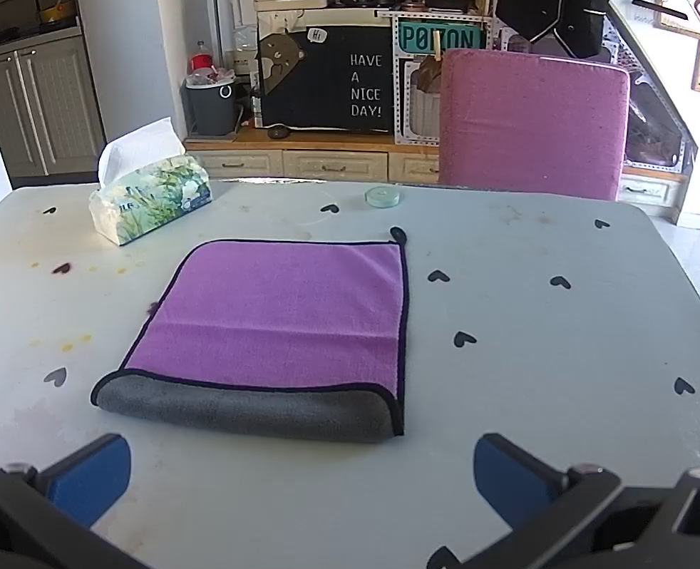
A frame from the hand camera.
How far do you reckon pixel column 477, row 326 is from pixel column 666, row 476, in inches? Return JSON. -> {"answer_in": 10.3}
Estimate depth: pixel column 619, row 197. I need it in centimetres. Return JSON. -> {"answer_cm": 227.8}
